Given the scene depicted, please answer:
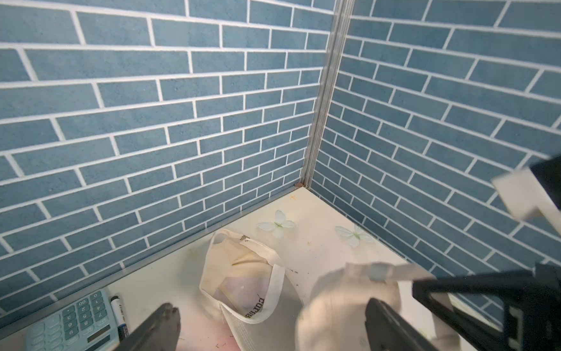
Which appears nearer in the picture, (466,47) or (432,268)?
(466,47)

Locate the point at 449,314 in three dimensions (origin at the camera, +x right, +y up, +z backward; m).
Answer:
(0.136, -0.105, -0.175)

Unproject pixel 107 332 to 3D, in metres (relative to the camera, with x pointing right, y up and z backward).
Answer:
(-0.312, -0.264, -0.362)

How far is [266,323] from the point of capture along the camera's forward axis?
1.334 ft

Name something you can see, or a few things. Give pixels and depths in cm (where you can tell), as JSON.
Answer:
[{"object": "calculator", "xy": [71, 322], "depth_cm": 36.1}, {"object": "small greyish buckle", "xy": [379, 272]}, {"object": "marker", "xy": [119, 313], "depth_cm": 39.0}]

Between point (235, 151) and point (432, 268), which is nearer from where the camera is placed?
point (235, 151)

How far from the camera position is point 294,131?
723mm

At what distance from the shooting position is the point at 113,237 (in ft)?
1.46

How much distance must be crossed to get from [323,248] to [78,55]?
619mm

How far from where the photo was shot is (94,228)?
0.41 m

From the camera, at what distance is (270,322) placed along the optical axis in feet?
1.36

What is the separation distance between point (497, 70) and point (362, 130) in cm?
29.0

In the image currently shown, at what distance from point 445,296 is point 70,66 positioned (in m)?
0.51

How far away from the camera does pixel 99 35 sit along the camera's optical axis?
303 mm

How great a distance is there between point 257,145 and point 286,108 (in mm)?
137

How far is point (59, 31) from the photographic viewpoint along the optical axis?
275 millimetres

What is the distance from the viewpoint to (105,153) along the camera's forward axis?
0.37m

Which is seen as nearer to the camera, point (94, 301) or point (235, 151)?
point (94, 301)
